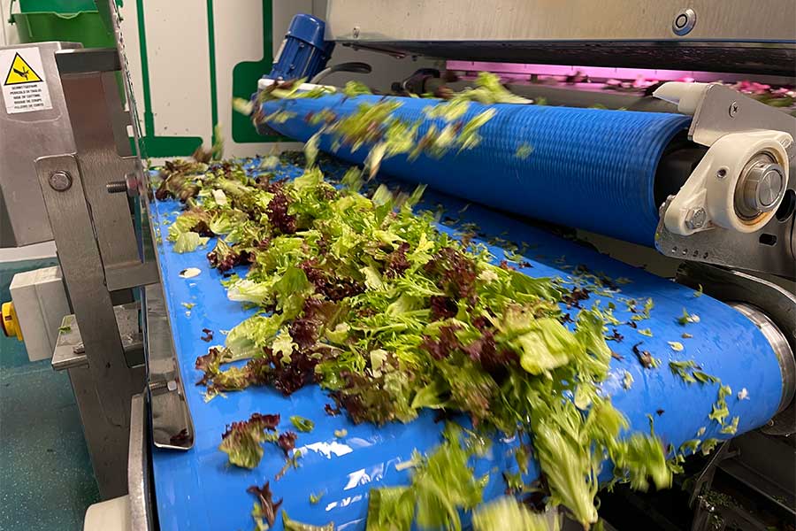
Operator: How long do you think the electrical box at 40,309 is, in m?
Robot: About 0.129 meters.
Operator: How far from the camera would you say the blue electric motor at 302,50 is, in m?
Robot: About 1.842 meters.
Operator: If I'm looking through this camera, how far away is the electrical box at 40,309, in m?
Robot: About 1.041 meters.
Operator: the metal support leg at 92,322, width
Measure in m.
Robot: About 0.040 meters.
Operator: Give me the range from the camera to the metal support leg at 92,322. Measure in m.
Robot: About 0.871 meters.
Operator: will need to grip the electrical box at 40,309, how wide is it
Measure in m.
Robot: About 0.077 meters.
